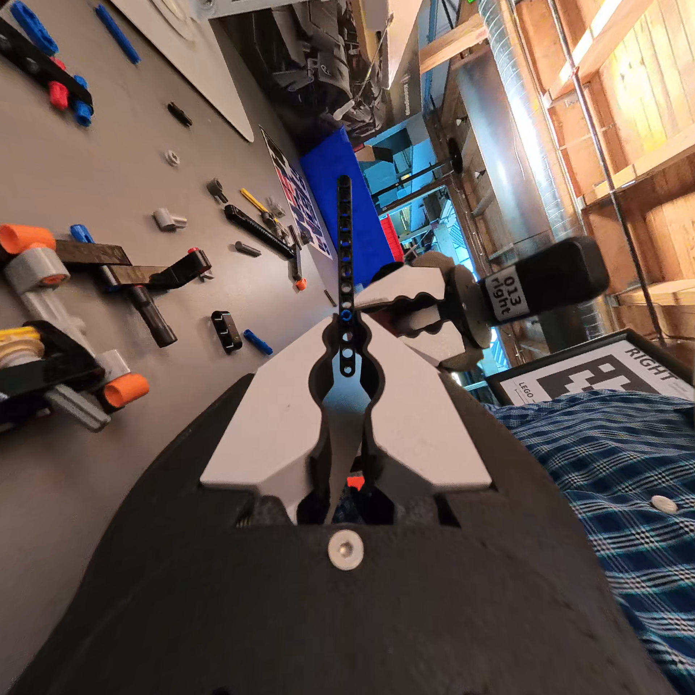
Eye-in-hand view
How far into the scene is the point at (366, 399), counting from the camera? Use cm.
41 centimetres
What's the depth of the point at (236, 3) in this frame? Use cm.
28 centimetres
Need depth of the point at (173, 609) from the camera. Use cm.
4 centimetres
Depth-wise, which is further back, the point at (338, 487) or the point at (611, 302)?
the point at (611, 302)
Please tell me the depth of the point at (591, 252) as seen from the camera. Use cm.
19 centimetres
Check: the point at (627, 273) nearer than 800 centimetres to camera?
yep
